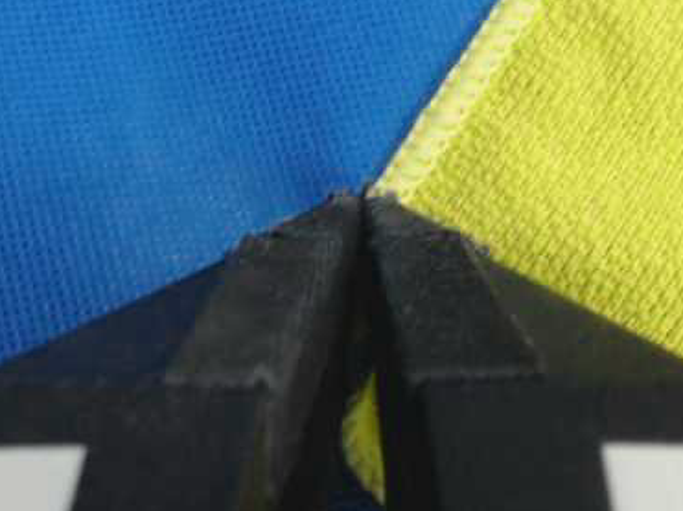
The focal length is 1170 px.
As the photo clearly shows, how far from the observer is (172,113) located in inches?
5.67

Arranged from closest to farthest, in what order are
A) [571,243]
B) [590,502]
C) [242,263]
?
[590,502] → [242,263] → [571,243]

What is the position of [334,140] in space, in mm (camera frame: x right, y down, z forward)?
(-1, -14, 145)

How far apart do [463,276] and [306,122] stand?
4.3 cm

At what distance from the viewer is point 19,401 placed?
3.02 inches

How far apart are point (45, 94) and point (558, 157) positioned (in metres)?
0.068

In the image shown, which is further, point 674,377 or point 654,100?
point 654,100

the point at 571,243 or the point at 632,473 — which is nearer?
the point at 632,473

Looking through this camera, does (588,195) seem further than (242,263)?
Yes

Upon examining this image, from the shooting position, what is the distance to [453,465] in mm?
71

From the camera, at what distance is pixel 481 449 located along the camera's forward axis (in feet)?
0.236

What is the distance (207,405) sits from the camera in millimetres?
76

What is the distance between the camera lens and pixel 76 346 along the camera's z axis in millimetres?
87

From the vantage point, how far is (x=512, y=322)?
94mm

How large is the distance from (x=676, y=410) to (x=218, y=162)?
0.081 meters

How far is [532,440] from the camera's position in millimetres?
72

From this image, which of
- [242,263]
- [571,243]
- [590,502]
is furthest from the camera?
[571,243]

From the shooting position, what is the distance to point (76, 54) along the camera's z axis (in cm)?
14.5

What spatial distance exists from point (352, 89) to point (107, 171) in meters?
0.032

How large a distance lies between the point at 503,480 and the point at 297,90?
0.083 meters

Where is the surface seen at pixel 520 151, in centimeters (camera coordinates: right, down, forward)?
(2.5, -1.4, 16.0)

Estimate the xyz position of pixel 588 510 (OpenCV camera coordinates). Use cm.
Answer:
(1.4, 1.4, 6.7)
